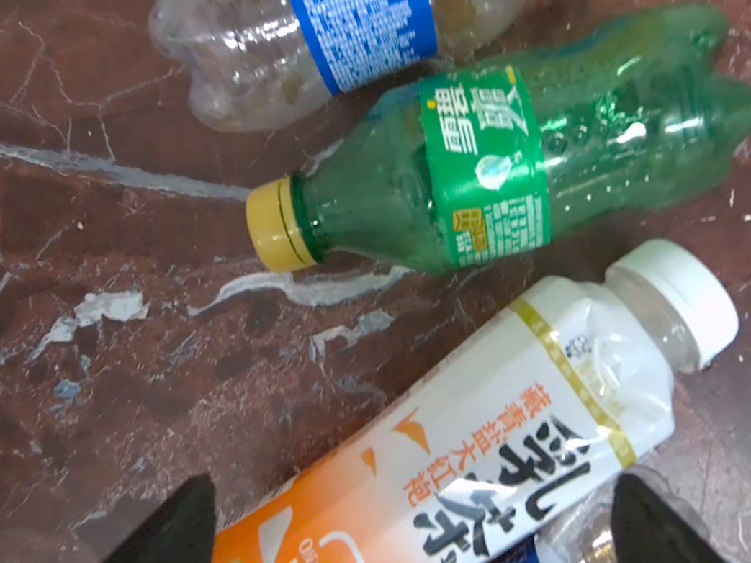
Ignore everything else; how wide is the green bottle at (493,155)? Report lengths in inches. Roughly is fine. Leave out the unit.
2
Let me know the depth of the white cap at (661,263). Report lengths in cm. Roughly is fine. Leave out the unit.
16
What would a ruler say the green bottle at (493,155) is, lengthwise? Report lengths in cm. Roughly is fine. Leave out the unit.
15
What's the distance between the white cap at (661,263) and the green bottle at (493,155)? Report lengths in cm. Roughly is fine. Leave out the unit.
7
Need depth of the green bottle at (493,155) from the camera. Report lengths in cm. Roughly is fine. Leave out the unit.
14
